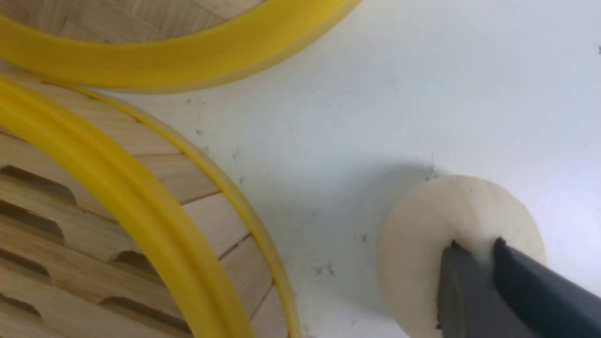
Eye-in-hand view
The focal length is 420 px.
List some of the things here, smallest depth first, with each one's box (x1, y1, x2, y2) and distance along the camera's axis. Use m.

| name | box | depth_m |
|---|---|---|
| yellow bamboo steamer basket | [0, 74, 300, 338] | 0.134 |
| yellow bamboo steamer basket | [0, 0, 360, 92] | 0.139 |

